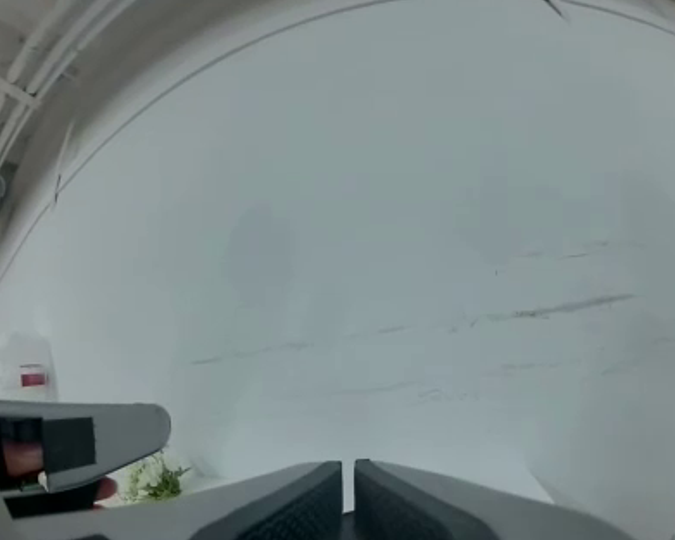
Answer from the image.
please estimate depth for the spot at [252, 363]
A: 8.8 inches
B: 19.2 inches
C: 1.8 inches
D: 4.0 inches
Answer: B
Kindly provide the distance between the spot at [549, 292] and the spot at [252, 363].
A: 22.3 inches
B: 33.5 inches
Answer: A
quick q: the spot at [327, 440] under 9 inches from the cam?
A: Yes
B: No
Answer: B
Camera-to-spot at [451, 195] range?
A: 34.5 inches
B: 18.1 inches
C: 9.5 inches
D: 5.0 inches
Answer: B
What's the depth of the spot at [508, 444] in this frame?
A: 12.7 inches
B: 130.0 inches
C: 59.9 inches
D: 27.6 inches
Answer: A
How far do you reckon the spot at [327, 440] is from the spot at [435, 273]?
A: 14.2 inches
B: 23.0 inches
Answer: A
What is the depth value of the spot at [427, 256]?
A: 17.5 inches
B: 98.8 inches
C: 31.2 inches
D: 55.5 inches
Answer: A
